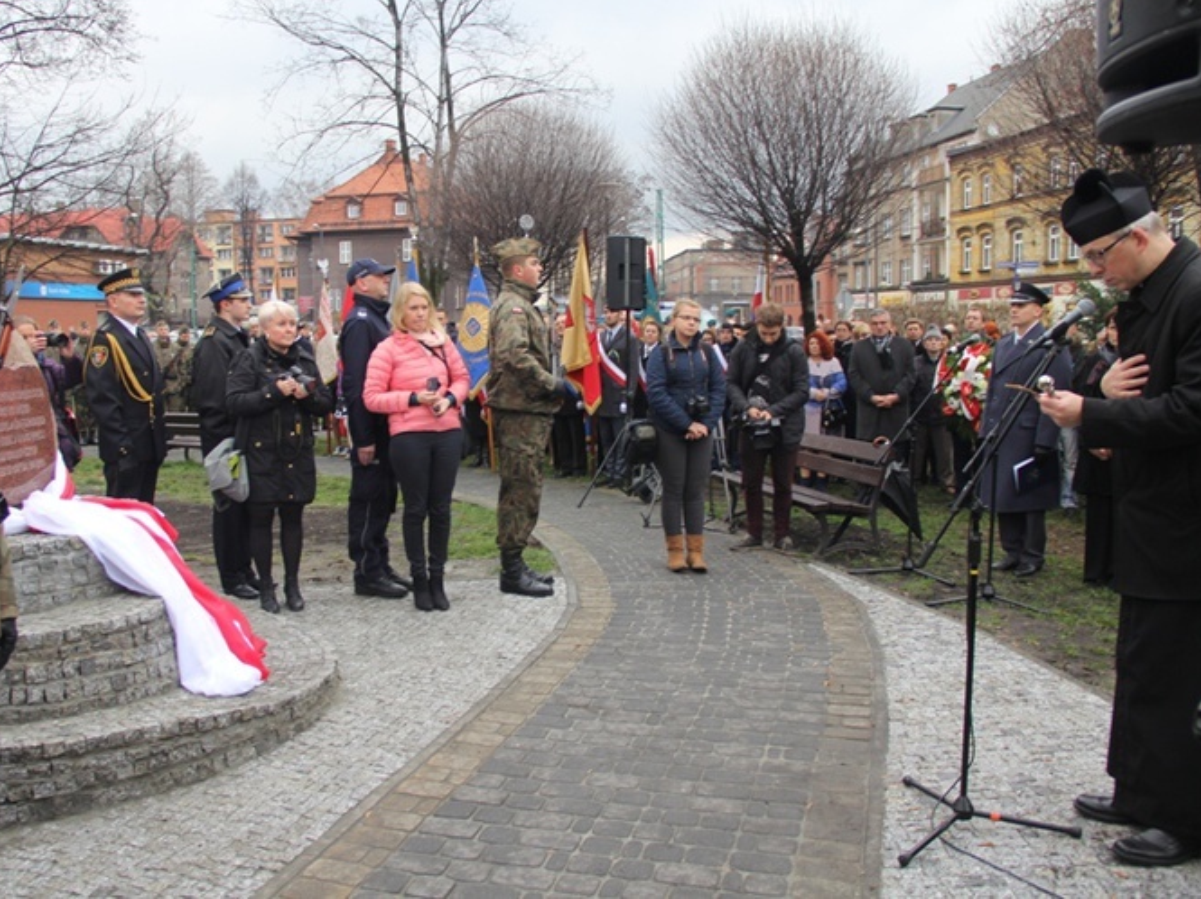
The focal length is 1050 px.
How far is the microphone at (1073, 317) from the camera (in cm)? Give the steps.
Edges: (1046, 342), (1092, 299)
Actual size across the line of sight ≈ 25.3 cm
Size in the image = √((1092 - 1046)² + (342 - 299)²) = 63 px
Depth = focal length · actual size / size in the image = 1050 · 25.3 / 63 = 421.7 cm
